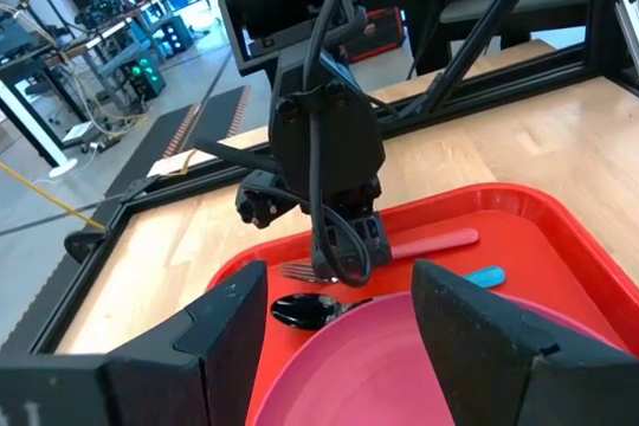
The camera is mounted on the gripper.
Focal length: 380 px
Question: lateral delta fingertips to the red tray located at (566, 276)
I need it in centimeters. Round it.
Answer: I'd say 20 centimeters right.

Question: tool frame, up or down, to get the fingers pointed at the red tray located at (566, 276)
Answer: Shift down.

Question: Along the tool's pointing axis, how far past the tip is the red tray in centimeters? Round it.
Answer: Roughly 17 centimeters.

